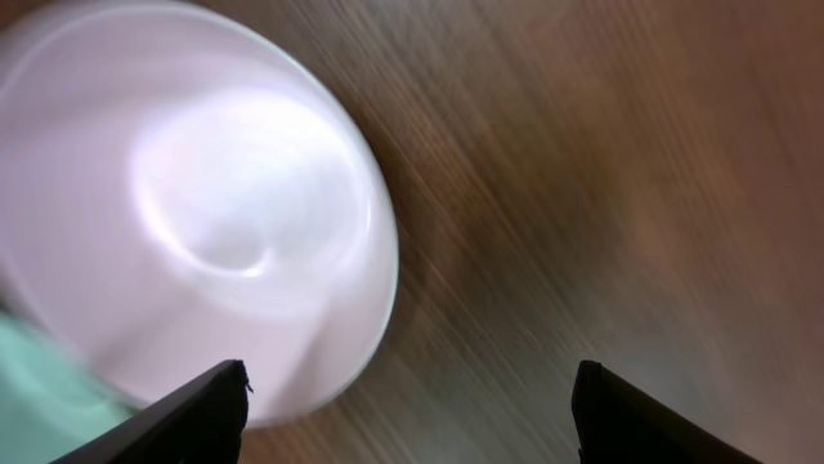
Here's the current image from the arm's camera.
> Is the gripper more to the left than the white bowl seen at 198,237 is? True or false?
False.
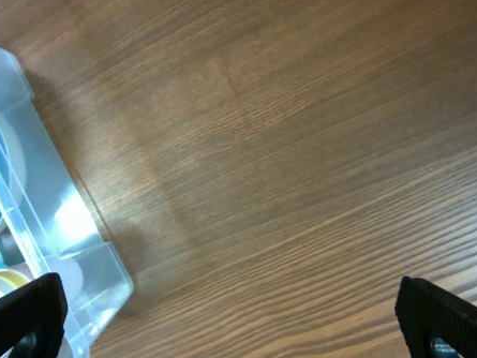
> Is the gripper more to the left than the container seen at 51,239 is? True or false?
False.
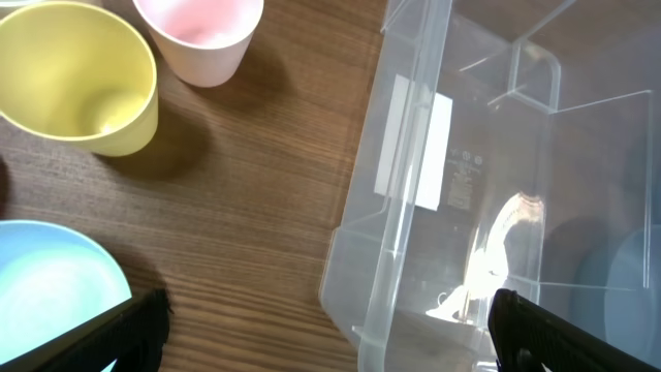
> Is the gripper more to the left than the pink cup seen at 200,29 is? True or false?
False.
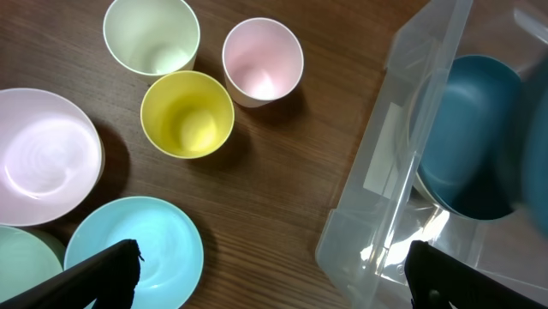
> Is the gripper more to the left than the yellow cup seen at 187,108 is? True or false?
False.
